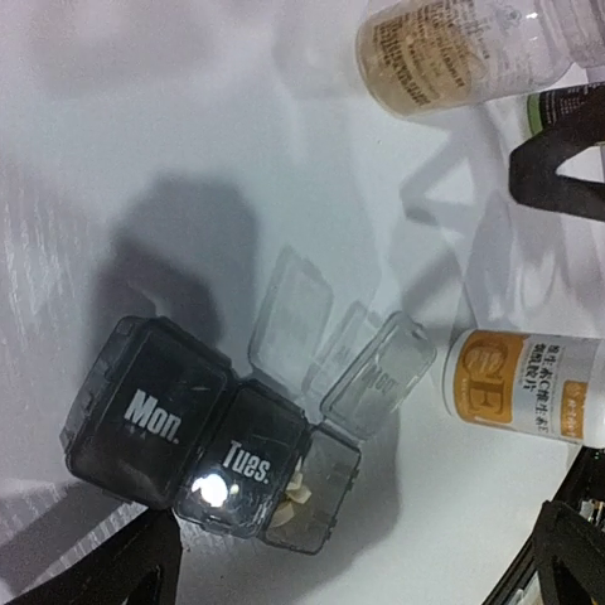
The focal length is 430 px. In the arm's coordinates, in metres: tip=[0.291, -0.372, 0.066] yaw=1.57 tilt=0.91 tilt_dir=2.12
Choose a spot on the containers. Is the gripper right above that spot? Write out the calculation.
Containers: pixel (201, 441)
Going straight down, the gripper lands at: (282, 502)
Gap right in the image ≈ -0.023 m
Gap up in the image ≈ 0.023 m
Image right, in the arm's axes = (cos(yaw), sin(yaw)) = (cos(1.57), sin(1.57)) = (0.001, 1.000)
Image up, in the arm's axes = (-sin(yaw), cos(yaw)) = (-1.000, 0.001)
Move = gap right × image right + gap up × image up = -0.023 × (0.001, 1.000) + 0.023 × (-1.000, 0.001) = (-0.023, -0.023) m
New position = tip + move = (0.291, -0.372) + (-0.023, -0.023) = (0.268, -0.395) m
Length of the move = √((-0.023)² + (-0.023)²) = 0.033 m
Lined up (within 0.02 m)? 0.033 ≥ 0.02, so no
